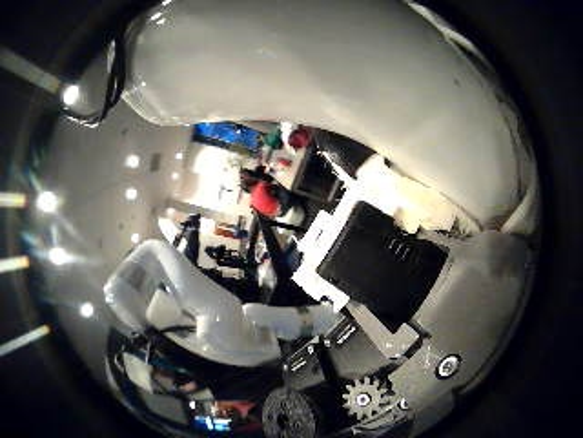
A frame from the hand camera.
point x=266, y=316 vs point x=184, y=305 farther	Point x=266, y=316
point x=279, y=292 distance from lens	0.58 m
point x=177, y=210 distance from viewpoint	4.47 m
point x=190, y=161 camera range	4.73 m
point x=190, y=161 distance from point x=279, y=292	6.36 m
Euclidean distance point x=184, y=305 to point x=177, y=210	5.99 m
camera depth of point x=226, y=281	0.80 m
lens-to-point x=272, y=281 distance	0.60 m
